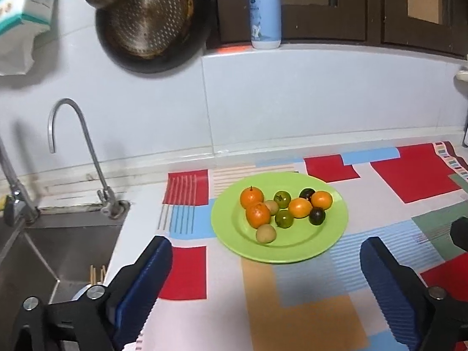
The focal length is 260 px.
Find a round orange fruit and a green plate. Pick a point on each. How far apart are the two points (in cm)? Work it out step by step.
Round orange fruit: at (258, 214), depth ≈ 37.6 cm
Green plate: at (303, 241), depth ≈ 36.6 cm
Difference in the image plane ≈ 7.5 cm
Depth difference = 37.6 - 36.6 = 1.0 cm
Distance = √(difference in the image plane² + depth difference²) = √(7.5² + 1.0²) = 7.6 cm
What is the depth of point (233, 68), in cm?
45.4
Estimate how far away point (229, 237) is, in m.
0.366
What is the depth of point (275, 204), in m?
0.411
